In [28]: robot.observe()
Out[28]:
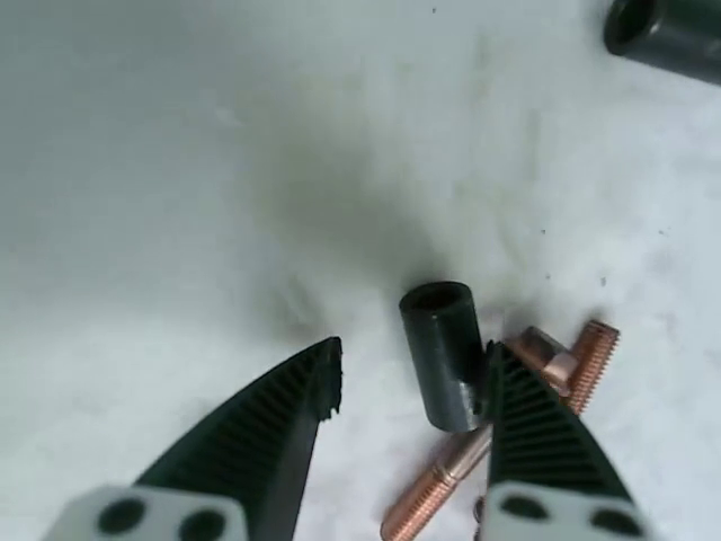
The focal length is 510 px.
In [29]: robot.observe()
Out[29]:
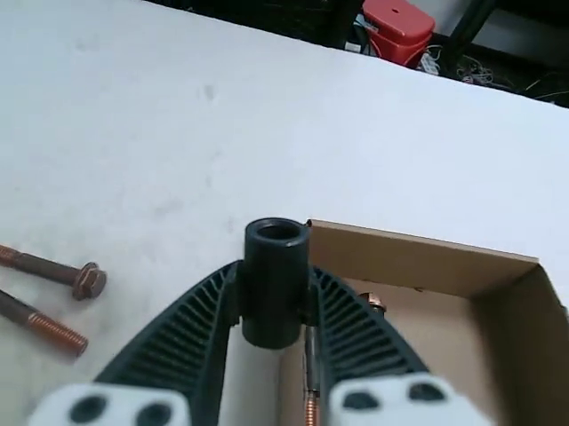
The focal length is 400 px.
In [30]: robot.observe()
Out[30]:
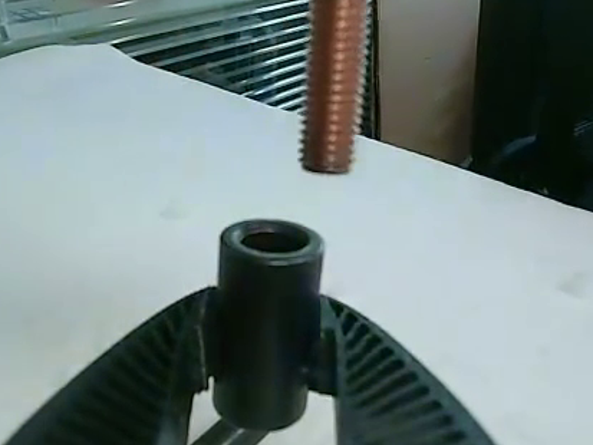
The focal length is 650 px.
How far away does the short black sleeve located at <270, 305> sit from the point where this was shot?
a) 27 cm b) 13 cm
b) 13 cm
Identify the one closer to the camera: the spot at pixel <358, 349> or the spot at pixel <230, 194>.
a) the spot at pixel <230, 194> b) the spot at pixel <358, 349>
b) the spot at pixel <358, 349>
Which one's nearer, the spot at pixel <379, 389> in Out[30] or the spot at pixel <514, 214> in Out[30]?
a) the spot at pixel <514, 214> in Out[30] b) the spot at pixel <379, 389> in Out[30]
b) the spot at pixel <379, 389> in Out[30]
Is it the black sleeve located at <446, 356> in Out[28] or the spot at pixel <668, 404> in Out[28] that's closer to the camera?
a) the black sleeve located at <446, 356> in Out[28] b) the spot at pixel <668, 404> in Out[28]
a) the black sleeve located at <446, 356> in Out[28]
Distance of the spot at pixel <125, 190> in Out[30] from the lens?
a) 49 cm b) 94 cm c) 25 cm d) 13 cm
a) 49 cm
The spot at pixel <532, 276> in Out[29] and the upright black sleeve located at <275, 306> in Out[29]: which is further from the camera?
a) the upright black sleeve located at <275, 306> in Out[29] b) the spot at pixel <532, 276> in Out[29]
b) the spot at pixel <532, 276> in Out[29]
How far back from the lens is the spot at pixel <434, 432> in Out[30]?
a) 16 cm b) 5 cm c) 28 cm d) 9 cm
d) 9 cm
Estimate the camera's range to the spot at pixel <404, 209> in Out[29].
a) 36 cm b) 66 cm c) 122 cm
a) 36 cm
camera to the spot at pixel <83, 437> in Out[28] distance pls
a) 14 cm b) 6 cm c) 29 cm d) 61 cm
a) 14 cm
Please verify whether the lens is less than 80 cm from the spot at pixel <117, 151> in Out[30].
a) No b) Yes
b) Yes
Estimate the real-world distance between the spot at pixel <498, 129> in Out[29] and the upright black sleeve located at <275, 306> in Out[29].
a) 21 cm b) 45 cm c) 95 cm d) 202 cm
b) 45 cm
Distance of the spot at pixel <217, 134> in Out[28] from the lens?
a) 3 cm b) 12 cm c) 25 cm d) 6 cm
b) 12 cm
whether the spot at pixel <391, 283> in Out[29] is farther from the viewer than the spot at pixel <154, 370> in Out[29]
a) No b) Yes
b) Yes
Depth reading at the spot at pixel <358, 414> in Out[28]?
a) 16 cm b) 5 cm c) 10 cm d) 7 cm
a) 16 cm
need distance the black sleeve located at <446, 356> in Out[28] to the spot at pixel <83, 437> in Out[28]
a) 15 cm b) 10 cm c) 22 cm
b) 10 cm
